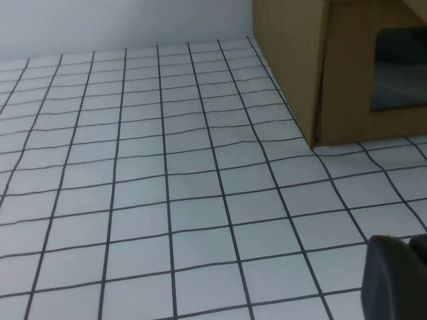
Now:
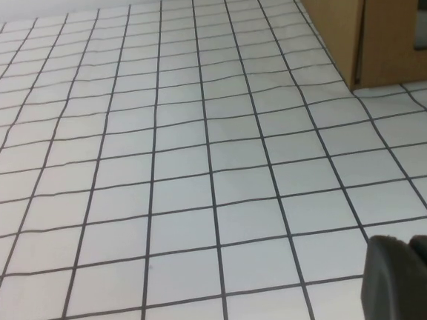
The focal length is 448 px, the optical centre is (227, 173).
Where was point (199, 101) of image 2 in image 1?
[160, 154]
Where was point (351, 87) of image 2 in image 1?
[311, 144]
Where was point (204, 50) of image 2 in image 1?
[167, 101]
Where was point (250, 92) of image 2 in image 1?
[213, 146]
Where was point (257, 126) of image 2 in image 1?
[219, 183]
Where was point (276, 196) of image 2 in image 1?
[236, 260]
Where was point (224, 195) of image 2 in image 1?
[183, 259]
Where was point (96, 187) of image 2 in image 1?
[47, 249]
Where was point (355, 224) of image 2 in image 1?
[316, 291]
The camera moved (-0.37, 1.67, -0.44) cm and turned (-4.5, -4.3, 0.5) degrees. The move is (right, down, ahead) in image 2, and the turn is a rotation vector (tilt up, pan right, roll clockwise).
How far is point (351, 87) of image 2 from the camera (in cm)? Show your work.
Same point in image 1: (311, 144)
Lens distortion: small
Without the rotation = (311, 144) rotated by (4.5, 4.3, -0.5) degrees = (347, 107)
Shift in y = 107 - 87 = 20 px
Pixels from centre = 107 - 173 = -66 px
Depth = (focal length × move down - pixels from centre × move ahead) / shift = (448 × 1.67 - (-66) × (-0.44)) / 20 = (748.16 - 29.04) / 20 = 719.12 / 20 = 36.0 cm
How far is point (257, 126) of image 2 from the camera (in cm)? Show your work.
Same point in image 1: (219, 183)
Lens distortion: small
Without the rotation = (219, 183) rotated by (4.5, 4.3, -0.5) degrees = (253, 148)
Shift in y = 148 - 126 = 22 px
Pixels from centre = 148 - 173 = -25 px
Depth = (focal length × move down - pixels from centre × move ahead) / shift = (448 × 1.67 - (-25) × (-0.44)) / 22 = (748.16 - 11) / 22 = 737.16 / 22 = 33.5 cm
